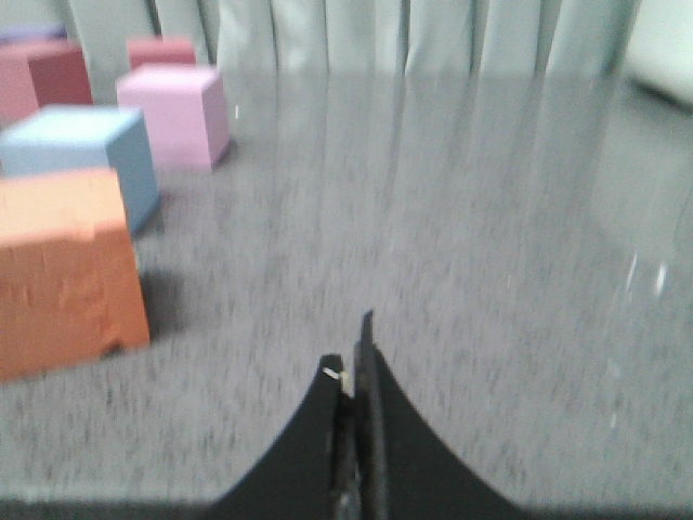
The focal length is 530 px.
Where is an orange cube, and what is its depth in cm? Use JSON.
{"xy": [70, 293], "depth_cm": 21.4}
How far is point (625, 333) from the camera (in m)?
0.251
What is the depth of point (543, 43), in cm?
71.3
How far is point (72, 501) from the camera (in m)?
0.177
